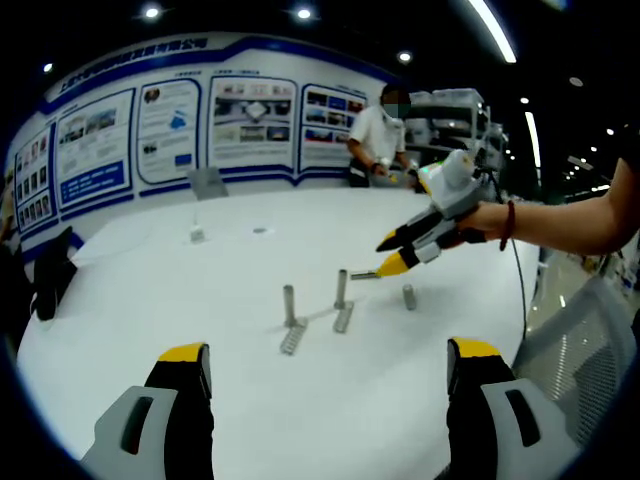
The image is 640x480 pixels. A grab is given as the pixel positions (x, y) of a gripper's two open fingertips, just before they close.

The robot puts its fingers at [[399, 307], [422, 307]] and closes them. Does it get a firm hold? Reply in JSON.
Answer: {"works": false, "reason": "slips"}

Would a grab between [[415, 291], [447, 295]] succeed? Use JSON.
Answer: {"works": false, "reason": "misses"}

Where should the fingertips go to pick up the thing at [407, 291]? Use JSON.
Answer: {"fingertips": [[397, 296], [418, 297]]}

